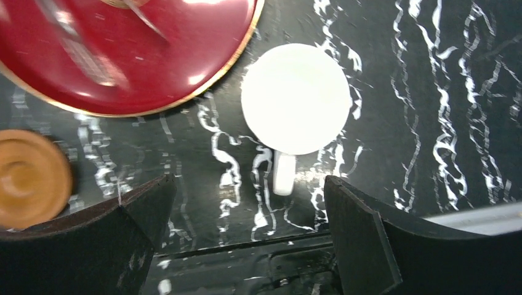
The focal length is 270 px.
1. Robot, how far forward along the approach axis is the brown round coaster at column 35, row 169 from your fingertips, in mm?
Looks like 90 mm.
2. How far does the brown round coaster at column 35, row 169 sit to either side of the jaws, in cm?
From here, 23.8 cm to the left.
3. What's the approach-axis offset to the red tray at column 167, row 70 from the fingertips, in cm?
17.0 cm along the approach axis.
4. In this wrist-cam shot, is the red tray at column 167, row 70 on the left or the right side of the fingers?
My answer: left.
